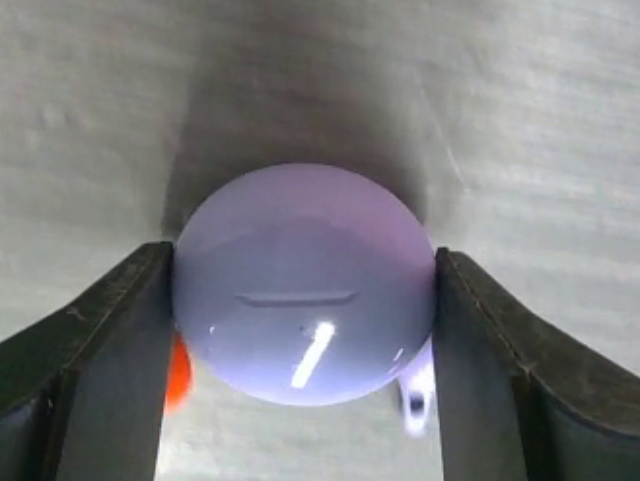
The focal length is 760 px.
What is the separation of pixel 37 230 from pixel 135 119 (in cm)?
3.2

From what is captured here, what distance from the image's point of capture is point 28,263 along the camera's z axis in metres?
0.15

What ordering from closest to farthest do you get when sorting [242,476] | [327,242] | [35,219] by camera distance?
1. [327,242]
2. [35,219]
3. [242,476]

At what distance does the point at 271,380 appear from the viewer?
0.14 meters

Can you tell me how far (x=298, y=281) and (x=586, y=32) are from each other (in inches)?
2.79

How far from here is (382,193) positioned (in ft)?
0.44

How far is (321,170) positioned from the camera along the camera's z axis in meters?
0.13

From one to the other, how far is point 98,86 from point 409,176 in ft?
0.20

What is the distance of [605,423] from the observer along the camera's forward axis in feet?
0.22

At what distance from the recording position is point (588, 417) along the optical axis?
0.07 meters

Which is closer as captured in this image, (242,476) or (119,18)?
(119,18)

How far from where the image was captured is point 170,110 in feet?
0.46

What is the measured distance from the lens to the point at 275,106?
141 millimetres

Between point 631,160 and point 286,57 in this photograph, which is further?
point 631,160

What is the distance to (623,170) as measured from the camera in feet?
0.52

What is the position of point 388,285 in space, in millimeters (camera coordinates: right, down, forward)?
(11, 7, 131)

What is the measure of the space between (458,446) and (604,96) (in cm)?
7.4

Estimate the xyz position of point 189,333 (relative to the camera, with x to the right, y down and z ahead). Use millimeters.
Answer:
(-24, 17, 139)

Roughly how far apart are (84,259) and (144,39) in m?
0.05

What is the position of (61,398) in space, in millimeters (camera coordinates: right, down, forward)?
(-28, 17, 82)

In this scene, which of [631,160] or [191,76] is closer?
[191,76]

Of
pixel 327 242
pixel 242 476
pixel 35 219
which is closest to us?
pixel 327 242
